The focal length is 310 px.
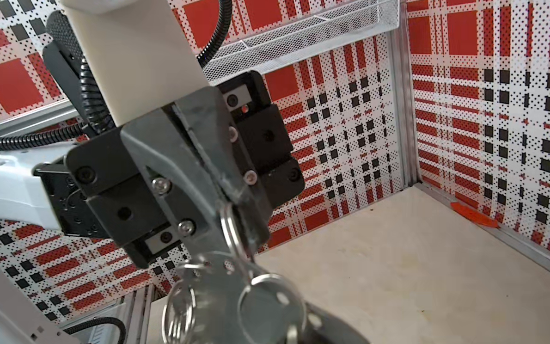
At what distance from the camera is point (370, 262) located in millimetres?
622

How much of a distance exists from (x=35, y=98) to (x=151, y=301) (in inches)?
18.11

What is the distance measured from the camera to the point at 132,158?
0.455ft

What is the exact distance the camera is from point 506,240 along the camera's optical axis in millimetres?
578

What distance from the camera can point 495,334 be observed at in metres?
0.427

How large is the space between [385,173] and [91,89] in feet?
2.639

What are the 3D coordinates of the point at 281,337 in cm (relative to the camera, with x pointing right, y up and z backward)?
(0.2, -4.5, -8.7)

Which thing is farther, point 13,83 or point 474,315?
point 13,83

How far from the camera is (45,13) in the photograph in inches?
22.62

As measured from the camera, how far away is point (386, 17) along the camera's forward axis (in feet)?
2.093

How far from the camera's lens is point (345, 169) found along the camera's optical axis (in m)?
0.822

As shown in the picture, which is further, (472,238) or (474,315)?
(472,238)

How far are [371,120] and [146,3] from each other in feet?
2.397

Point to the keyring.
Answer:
(243,321)

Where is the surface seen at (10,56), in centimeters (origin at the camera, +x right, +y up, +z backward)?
(-46.3, 18.9, -58.2)

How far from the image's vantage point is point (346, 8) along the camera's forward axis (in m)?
0.680

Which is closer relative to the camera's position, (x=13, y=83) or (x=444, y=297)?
(x=444, y=297)

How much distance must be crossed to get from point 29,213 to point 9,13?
472 millimetres
